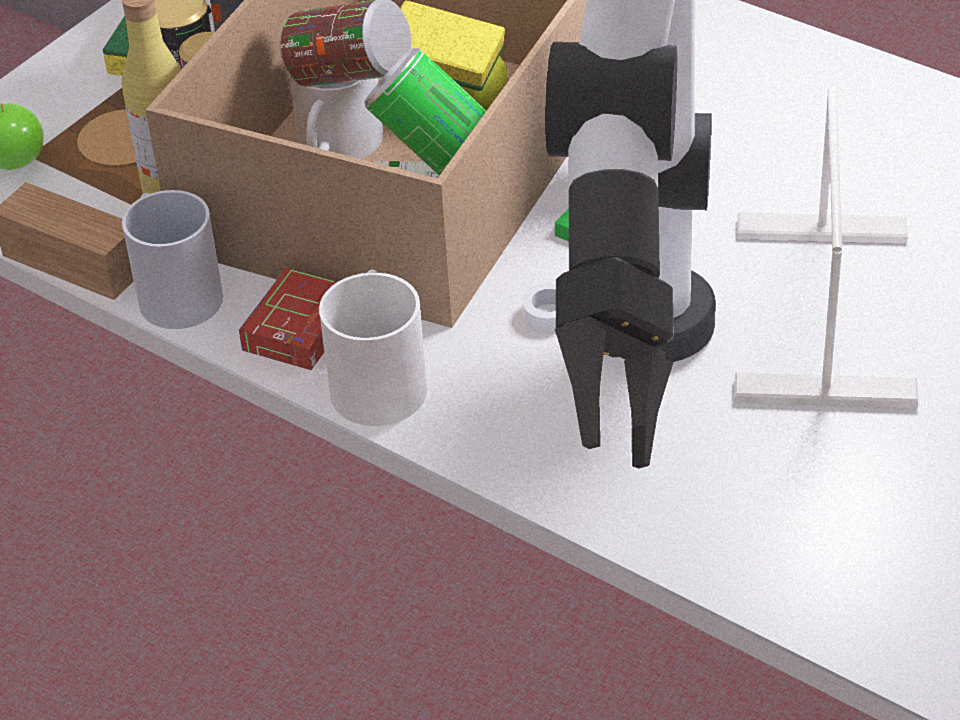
Tell me how far into the scene the can at (424, 109) sits, measured from the camera. Its depth is about 6.7 ft.
Tell me how far into the scene the mug at (375, 364) sits, measured from the camera. Its depth is about 6.3 ft.
Tell me how far into the scene point (634, 386) sits, measured from the camera. Its depth is about 5.2 ft.
Tell me how far into the scene the box at (288, 320) sits, measured from the camera. Its depth is about 6.7 ft.
